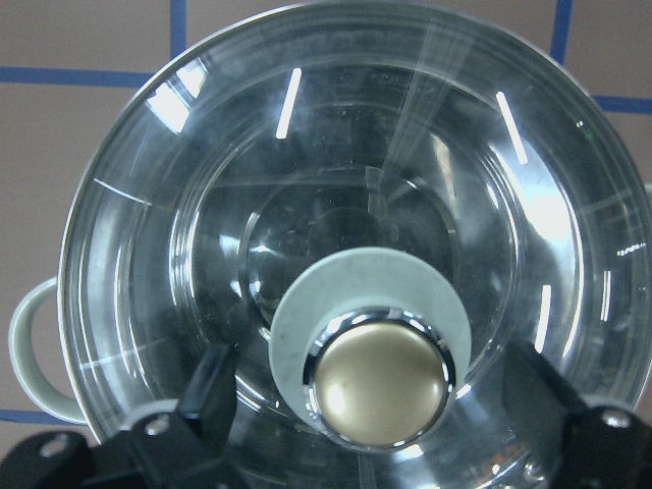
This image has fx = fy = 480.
From the viewpoint of this photo, the point at (587,434) is 9.6 cm away.
Of the point at (145,202) and the point at (587,403), the camera is farther from the point at (145,202).
The range from the camera to the point at (132,464) is 9.7 cm.
The estimated depth of the point at (325,283) from the camera is 14.1 cm.
The point at (112,231) appears at a camera distance of 18.7 cm.
The distance of the point at (587,434) from the point at (194,52) is about 16.7 cm.
The z-distance from the camera to the point at (194,52) is 17.3 cm.
